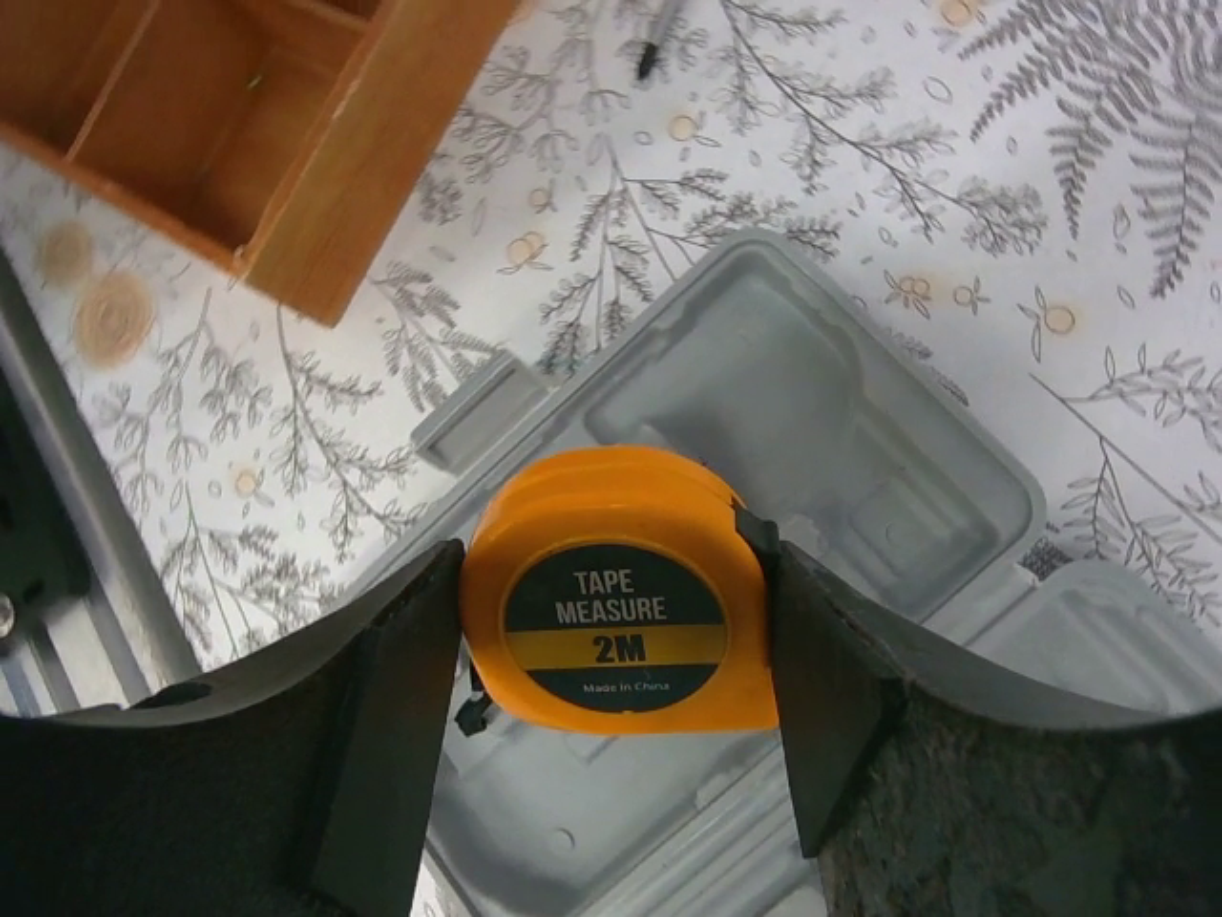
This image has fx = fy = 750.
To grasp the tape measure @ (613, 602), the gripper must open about 5 cm.
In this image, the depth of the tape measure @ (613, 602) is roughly 13 cm.
